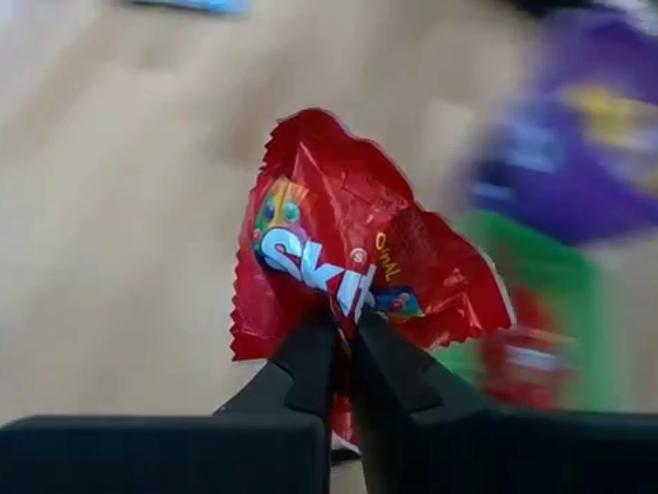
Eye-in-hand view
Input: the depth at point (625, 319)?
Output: Roughly 406mm.
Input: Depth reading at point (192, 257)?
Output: Roughly 283mm.
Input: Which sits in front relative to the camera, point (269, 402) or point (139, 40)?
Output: Point (269, 402).
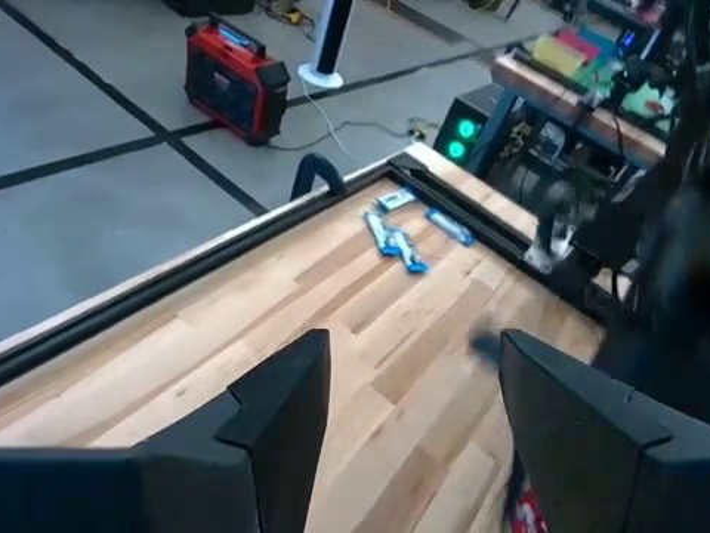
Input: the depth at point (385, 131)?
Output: Roughly 2955mm.
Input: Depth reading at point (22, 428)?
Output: Roughly 421mm.
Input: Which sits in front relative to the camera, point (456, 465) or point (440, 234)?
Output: Point (456, 465).
